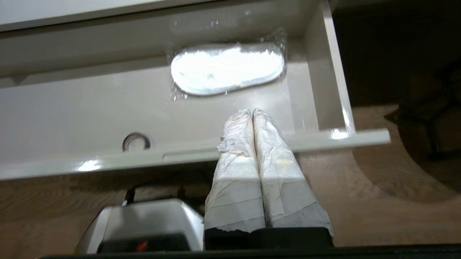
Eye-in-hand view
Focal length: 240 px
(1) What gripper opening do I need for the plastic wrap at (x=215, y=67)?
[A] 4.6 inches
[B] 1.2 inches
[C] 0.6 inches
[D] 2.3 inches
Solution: A
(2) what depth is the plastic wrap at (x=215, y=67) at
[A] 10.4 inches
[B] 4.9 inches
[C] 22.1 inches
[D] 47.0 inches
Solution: C
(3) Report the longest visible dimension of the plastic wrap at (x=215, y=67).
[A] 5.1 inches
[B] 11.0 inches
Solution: B
